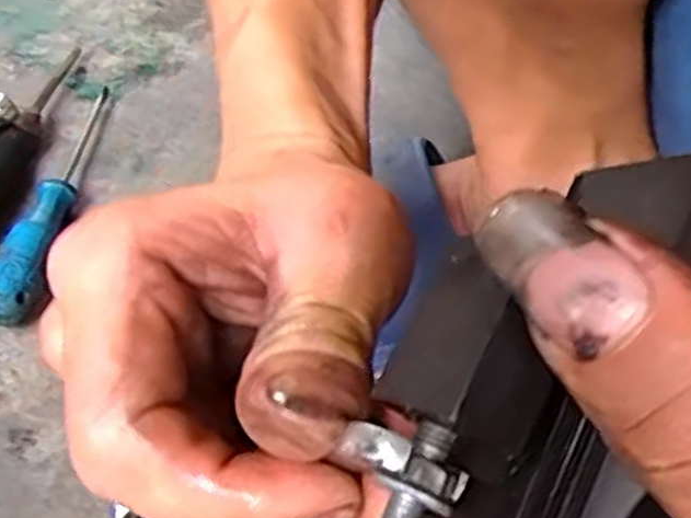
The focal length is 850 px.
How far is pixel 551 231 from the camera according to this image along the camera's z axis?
4.55 inches

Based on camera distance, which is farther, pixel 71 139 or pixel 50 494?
pixel 71 139

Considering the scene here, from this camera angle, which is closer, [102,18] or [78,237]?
[78,237]

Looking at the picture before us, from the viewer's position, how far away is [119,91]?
571mm

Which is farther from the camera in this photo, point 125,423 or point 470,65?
point 470,65

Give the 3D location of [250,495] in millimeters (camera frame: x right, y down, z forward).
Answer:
(-17, 41, 146)

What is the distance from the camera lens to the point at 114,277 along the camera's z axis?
163 millimetres

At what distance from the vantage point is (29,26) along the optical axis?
2.073ft

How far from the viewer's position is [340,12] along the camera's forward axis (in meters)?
0.276

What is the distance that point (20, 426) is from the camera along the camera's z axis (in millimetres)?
391

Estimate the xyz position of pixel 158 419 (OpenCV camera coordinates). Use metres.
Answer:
(-0.033, 0.028, 0.148)

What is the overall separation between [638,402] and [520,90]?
21.9cm

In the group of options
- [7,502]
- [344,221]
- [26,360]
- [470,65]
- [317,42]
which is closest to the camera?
[344,221]

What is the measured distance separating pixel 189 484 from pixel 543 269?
72mm

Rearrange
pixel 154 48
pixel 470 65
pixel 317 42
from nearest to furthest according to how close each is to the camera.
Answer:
pixel 317 42 → pixel 470 65 → pixel 154 48

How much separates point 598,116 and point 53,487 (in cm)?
27.7

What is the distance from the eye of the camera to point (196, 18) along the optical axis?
64.5 cm

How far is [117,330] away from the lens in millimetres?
155

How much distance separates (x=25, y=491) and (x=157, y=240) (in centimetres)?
24.8

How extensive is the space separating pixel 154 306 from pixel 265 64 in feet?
0.362

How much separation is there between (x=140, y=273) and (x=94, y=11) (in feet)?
1.792

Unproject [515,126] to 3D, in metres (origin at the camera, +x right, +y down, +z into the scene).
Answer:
(0.065, -0.051, 0.329)

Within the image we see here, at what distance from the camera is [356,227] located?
16.7cm
